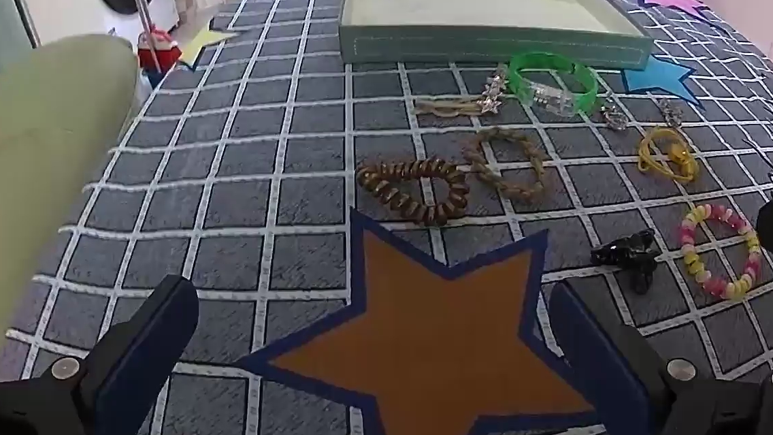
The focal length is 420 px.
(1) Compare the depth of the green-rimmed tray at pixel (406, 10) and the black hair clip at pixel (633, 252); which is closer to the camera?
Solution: That would be the black hair clip.
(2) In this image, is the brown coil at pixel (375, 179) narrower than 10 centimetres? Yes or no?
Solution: Yes.
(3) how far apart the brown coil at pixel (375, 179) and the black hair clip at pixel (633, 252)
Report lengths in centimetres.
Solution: Looks like 13.8 centimetres.
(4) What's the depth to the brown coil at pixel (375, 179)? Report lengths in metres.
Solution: Roughly 0.217 metres.
